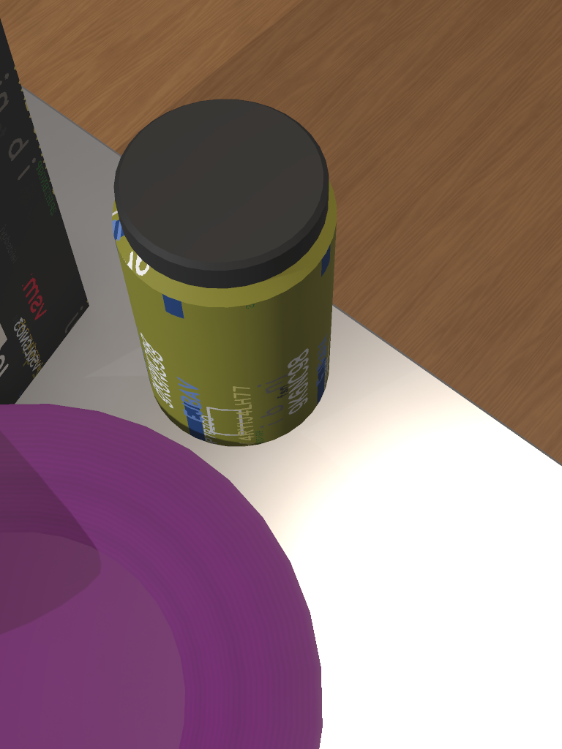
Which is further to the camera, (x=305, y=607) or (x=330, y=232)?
(x=305, y=607)

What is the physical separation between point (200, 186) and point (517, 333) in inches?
38.99

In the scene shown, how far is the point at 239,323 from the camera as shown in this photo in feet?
1.312

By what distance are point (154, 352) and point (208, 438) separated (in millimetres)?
60

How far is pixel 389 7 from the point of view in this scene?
158.6cm

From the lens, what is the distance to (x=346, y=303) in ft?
4.438

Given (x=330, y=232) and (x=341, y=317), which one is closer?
(x=330, y=232)

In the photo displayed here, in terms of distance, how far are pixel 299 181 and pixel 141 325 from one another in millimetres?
90

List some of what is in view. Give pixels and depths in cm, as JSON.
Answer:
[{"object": "jar", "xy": [229, 267], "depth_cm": 37.5}]

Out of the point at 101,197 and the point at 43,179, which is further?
the point at 101,197

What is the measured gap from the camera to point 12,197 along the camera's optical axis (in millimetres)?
430

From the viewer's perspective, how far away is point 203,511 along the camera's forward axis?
467 millimetres

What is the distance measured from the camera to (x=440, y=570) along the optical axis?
0.469 meters

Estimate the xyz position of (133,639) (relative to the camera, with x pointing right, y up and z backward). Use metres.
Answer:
(-0.060, -0.107, -0.453)

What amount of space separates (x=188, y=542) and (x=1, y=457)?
0.091 meters

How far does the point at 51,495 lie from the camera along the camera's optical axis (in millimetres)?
478

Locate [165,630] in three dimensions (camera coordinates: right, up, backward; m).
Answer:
(-0.047, -0.104, -0.454)

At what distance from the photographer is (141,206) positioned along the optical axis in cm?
38.6
